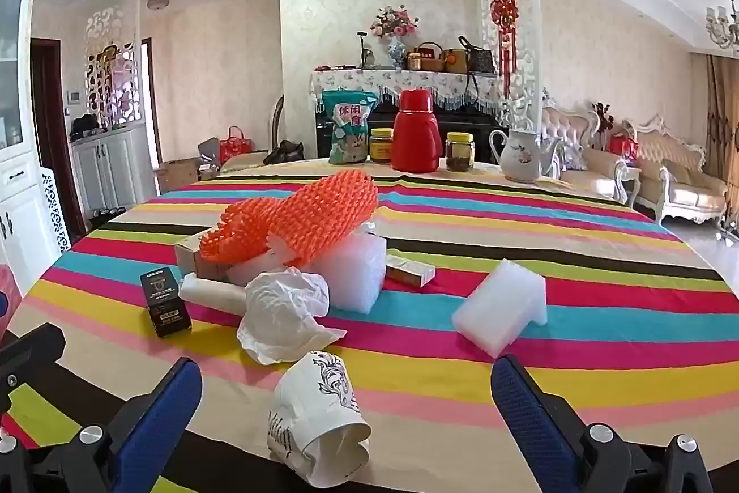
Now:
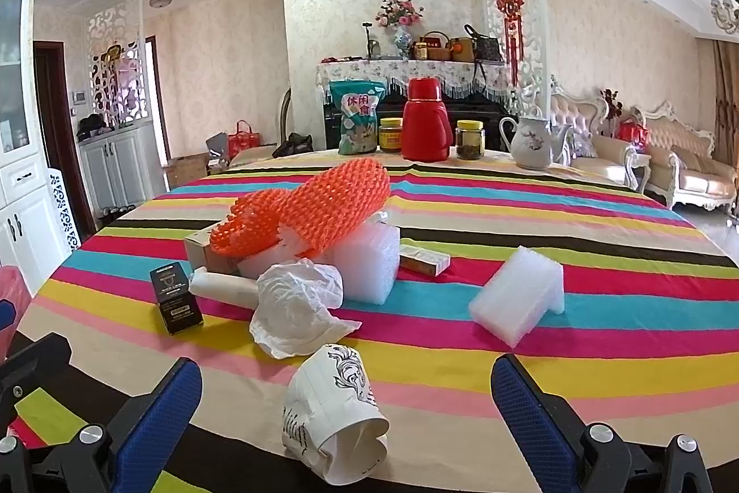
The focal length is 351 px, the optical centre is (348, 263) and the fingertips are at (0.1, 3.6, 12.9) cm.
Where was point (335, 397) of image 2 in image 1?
[319, 403]
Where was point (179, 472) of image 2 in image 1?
[169, 473]
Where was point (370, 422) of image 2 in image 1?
[352, 427]
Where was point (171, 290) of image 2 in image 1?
[160, 295]
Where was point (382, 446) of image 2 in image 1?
[364, 451]
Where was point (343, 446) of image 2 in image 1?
[326, 450]
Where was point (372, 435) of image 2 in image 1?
[354, 440]
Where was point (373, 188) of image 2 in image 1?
[361, 200]
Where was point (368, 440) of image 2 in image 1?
[350, 445]
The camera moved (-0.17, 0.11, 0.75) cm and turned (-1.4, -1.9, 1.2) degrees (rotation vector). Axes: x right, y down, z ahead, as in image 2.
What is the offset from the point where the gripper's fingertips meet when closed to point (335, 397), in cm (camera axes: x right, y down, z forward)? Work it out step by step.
Same point in image 1: (319, 403)
Lens distortion: small
Without the rotation = (319, 403) rotated by (1.4, 1.9, -1.2) degrees = (334, 393)
Disparity in y = 393 - 397 = -4 px, too small to triangulate
Depth by eye ≈ 18.0 cm
Right of the camera ≈ -0.7 cm
Down from the camera ≈ 7.3 cm
From the fingertips = (right, down, depth) - fingertips = (-0.7, 7.3, 18.0) - (0.1, 3.6, 12.9) = (-0.8, 3.7, 5.1) cm
Is that point where the fingertips would close? no
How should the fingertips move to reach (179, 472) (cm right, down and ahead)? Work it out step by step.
Same point in image 1: (169, 473)
Lens distortion: too large to triangulate
Depth by eye ≈ 18.0 cm
Right of the camera ≈ -11.1 cm
Down from the camera ≈ 13.7 cm
From the fingertips = (right, down, depth) - fingertips = (-11.1, 13.7, 18.0) - (0.1, 3.6, 12.9) = (-11.2, 10.1, 5.1) cm
Is that point where the fingertips would close? no
